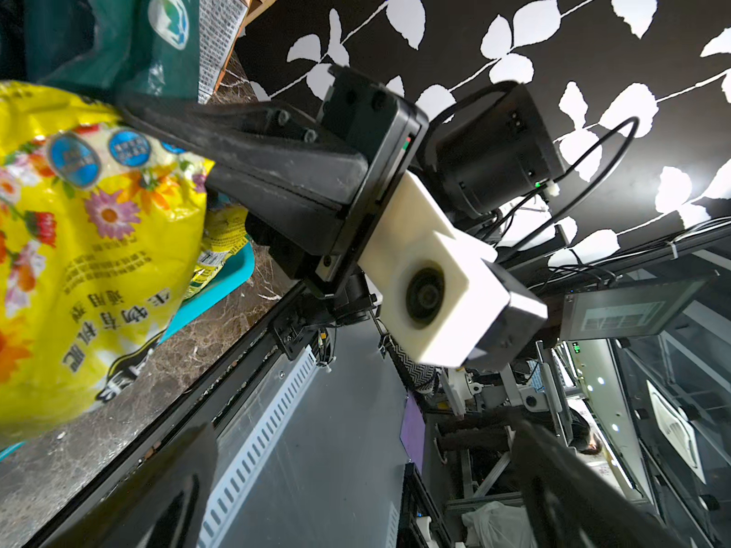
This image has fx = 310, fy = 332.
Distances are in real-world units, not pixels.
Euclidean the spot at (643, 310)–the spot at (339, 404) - 27.2 inches
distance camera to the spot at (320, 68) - 28.4 inches
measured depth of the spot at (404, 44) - 26.4 inches
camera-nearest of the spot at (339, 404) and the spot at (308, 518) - The spot at (308, 518)
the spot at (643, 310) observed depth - 26.8 inches
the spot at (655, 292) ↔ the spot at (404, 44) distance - 28.4 inches
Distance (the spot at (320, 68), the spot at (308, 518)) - 32.7 inches
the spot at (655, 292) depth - 24.5 inches
